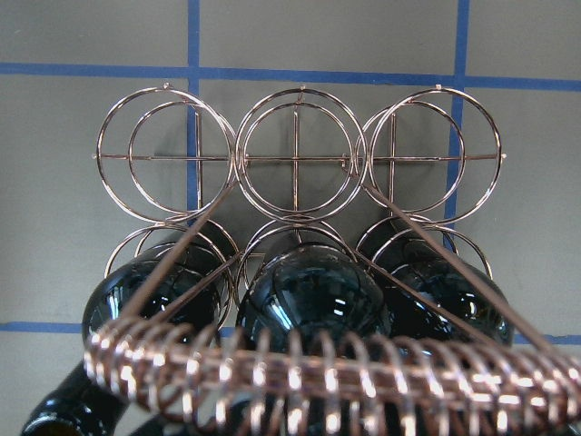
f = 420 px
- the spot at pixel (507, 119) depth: 38.0 centimeters
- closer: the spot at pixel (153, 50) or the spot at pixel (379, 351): The spot at pixel (379, 351)
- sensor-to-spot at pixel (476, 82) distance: 37.6 centimeters
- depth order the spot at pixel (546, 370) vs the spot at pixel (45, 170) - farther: The spot at pixel (45, 170)
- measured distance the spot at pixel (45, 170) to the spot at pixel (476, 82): 39.7 centimeters
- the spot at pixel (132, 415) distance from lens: 41.5 centimeters
